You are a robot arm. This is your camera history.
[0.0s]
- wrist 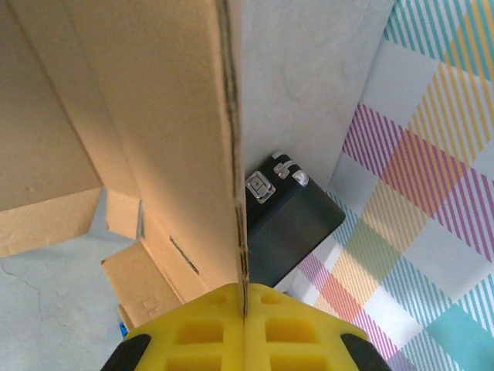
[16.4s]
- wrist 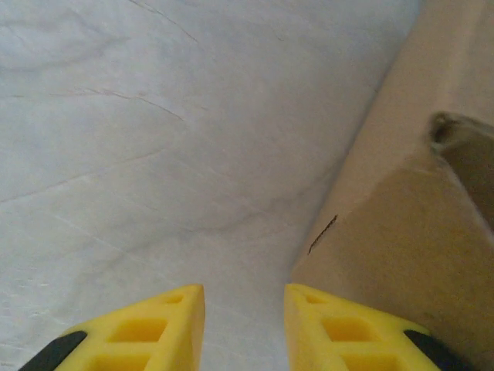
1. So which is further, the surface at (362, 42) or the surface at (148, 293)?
The surface at (362, 42)
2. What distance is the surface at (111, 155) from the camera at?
~0.157 metres
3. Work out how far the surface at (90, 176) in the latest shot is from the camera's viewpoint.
~0.151 metres
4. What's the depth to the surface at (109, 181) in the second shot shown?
~0.154 metres
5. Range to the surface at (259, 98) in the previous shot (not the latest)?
~0.335 metres
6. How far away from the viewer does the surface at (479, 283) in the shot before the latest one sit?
~0.375 metres
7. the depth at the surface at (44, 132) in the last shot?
~0.148 metres
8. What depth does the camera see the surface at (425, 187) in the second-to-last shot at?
~0.396 metres
